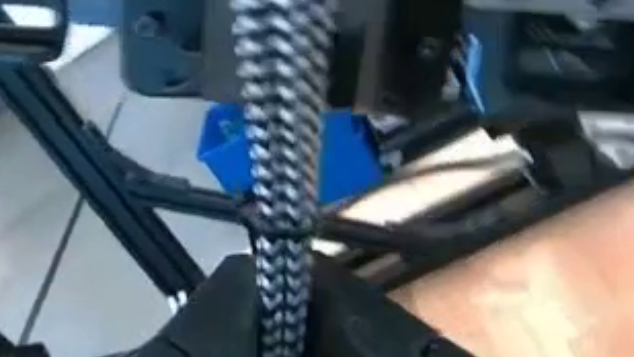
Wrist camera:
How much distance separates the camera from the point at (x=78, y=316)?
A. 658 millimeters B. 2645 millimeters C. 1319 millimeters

B

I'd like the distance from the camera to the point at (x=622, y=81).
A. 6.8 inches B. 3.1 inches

A

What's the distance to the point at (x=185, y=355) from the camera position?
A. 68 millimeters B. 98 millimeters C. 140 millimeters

A

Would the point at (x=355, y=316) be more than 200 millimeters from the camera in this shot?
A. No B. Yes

A

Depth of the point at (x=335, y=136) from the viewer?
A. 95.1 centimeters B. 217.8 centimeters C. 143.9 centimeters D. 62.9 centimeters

B

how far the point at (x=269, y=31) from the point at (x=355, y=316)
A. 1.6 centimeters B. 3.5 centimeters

B

